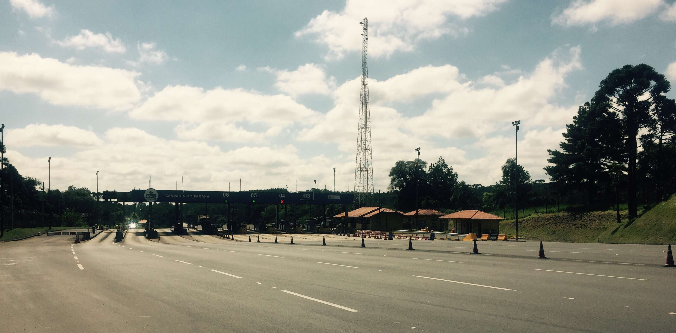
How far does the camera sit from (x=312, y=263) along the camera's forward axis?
62.4 ft

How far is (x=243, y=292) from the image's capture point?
11.2 m

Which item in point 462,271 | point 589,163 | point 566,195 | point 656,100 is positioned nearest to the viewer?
point 462,271

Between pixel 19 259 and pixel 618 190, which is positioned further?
pixel 618 190

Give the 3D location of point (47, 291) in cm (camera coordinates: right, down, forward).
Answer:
(-782, 336, 1205)

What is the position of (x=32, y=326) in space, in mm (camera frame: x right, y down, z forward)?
(-5431, 2840, 7973)

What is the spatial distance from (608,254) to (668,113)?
36.5m

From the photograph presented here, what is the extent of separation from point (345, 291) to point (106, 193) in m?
73.9

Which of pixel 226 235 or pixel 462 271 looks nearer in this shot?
pixel 462 271

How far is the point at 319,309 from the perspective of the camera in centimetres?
898

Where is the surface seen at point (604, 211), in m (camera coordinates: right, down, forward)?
(36.52, 6.12, 61.34)

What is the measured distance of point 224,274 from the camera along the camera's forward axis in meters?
15.3

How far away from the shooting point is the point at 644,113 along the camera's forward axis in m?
50.2

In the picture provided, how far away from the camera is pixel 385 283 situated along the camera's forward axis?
1272 cm

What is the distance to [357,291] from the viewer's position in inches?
444

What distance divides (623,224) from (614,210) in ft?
36.9

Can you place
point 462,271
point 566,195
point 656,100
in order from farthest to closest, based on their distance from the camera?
point 566,195, point 656,100, point 462,271

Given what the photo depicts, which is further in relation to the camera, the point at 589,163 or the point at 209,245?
the point at 589,163

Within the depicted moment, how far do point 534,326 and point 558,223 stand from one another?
6415cm

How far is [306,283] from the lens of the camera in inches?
507

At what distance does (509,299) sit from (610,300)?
2.15m

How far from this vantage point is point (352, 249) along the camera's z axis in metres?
31.0

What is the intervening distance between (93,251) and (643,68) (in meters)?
57.2
